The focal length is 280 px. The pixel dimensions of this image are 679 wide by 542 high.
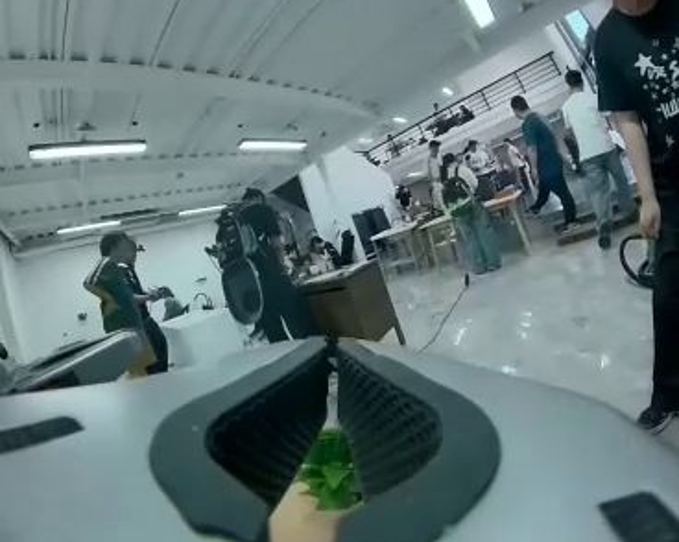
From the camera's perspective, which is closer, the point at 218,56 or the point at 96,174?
the point at 218,56

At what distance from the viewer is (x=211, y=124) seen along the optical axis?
9.877 feet

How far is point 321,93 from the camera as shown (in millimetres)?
3214

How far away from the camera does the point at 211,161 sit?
390.1cm

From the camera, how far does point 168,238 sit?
4678 millimetres

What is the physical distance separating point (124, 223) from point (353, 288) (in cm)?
468.4

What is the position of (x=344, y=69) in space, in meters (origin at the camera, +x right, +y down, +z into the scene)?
(0.079, -2.396, 2.766)

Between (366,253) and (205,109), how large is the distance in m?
3.773

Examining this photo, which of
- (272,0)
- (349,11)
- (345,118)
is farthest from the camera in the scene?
(345,118)

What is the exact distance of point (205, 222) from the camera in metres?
5.031

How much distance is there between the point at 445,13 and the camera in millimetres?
2110

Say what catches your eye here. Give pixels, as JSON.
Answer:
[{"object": "plant", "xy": [331, 463]}]

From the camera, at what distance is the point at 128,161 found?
304.0 cm

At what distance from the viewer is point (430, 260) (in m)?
4.651

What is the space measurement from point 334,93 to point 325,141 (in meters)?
1.239

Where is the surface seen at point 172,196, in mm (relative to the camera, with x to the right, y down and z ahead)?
(-3143, -1280, 4593)

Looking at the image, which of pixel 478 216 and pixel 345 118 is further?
pixel 345 118

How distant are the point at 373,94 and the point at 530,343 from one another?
394.6 centimetres
